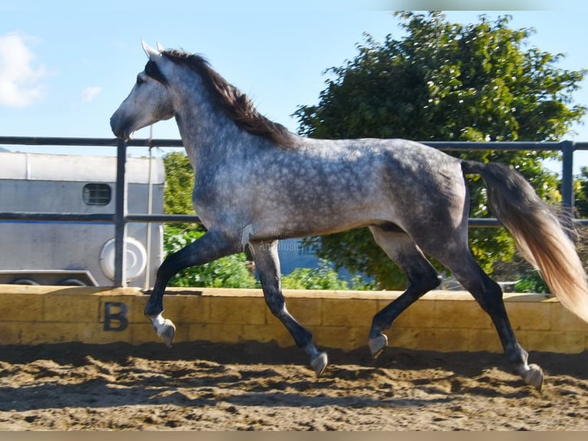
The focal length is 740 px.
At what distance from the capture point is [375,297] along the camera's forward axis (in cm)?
545

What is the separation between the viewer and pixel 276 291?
503 cm

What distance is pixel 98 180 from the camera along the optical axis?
11484 mm

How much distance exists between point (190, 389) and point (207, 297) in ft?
3.65

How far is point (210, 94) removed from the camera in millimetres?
5145

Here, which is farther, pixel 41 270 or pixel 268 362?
pixel 41 270

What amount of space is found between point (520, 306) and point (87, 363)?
3.11 meters

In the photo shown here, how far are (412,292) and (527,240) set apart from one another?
2.70 feet

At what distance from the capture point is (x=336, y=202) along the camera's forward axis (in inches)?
185

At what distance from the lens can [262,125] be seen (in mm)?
4941

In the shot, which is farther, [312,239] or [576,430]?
[312,239]

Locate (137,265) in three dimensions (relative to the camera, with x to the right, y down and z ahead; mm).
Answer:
(-2308, 664, 10891)

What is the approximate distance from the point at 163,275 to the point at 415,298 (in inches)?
66.8

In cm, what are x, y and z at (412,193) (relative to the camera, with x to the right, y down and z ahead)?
(74, -17, 462)

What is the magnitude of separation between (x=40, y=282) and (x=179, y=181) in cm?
605

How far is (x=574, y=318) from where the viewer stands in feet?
17.3

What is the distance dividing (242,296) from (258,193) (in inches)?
42.3

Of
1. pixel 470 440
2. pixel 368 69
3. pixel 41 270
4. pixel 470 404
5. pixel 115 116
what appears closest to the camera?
pixel 470 440

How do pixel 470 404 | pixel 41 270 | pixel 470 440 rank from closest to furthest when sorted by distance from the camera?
pixel 470 440 → pixel 470 404 → pixel 41 270

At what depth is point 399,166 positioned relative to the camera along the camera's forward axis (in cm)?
467

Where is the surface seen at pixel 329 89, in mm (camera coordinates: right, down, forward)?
(443, -1625, 9148)

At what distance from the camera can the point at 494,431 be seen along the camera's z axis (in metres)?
3.67

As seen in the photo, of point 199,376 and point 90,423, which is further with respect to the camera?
point 199,376
